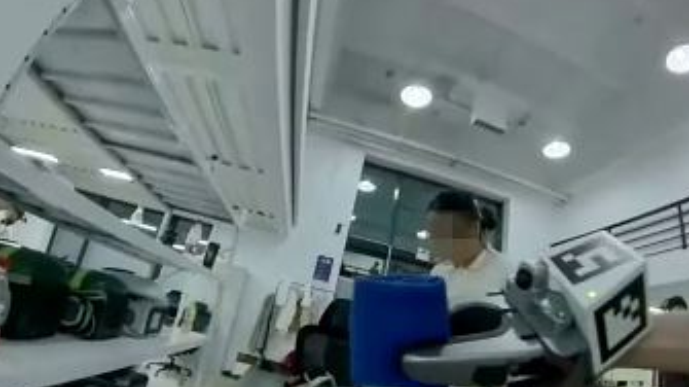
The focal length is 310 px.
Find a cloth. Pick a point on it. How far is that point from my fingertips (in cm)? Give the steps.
Where the fingertips would meet: pixel (375, 381), depth ≈ 11.0 cm
Cloth: pixel (397, 332), depth ≈ 21.3 cm
Forward = object depth − fingertip depth = 21.3 − 11.0 = 10.3 cm
Right of the fingertips ≈ 2.3 cm
Down from the fingertips ≈ 1.3 cm
Straight-line distance = √(forward² + right² + down²) = √(10.3² + 2.3² + 1.3²) = 10.6 cm
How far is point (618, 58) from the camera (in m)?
3.741
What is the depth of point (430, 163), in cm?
639.4
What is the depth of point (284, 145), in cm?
274.6
